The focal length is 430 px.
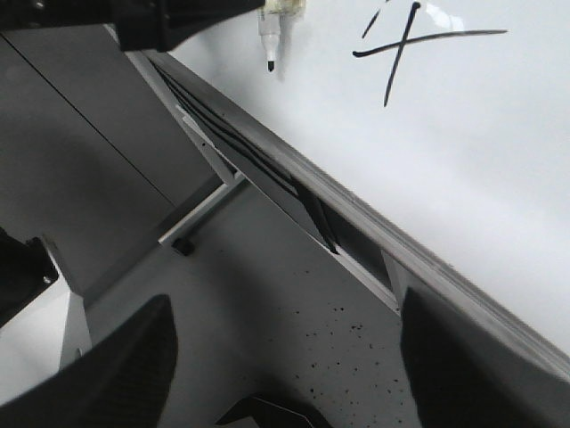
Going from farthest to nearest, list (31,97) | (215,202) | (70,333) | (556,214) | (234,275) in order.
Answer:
(215,202) → (234,275) → (31,97) → (70,333) → (556,214)

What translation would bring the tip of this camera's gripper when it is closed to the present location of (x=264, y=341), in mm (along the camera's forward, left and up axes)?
(1053, 67, -333)

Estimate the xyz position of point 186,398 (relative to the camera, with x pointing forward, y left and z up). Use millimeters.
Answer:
(1156, 269, -508)

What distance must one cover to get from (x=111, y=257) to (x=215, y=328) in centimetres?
38.3

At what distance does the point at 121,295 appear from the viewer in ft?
4.54

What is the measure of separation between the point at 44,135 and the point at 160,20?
34.15 inches

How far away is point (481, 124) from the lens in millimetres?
232

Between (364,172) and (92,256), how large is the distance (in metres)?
1.16

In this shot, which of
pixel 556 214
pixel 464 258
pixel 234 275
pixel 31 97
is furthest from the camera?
pixel 234 275

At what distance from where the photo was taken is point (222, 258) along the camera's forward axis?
134.7cm

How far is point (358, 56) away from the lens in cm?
28.6

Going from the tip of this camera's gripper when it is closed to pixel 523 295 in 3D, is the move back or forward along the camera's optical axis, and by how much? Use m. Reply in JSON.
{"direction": "forward", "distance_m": 0.115}

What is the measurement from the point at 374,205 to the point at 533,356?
12.4 centimetres

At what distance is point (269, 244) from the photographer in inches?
51.92

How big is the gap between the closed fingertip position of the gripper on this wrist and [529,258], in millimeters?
165

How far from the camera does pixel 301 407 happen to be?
1.05 metres

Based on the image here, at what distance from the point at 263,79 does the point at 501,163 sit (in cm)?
20.9

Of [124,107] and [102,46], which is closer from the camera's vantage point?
[102,46]

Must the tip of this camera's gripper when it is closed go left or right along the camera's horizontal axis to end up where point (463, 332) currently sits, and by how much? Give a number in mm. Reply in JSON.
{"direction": "right", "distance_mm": 35}

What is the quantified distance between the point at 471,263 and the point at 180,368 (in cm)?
111.5

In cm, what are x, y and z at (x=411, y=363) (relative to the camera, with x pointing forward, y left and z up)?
(10.6, -3.0, -3.8)

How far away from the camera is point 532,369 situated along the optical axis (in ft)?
0.25

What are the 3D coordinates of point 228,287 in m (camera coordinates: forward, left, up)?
(1.288, 0.178, -0.244)

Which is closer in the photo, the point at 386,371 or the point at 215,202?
the point at 386,371

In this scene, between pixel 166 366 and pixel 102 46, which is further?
pixel 102 46

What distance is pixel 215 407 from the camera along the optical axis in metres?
1.12

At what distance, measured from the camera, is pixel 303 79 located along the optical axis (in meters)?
0.33
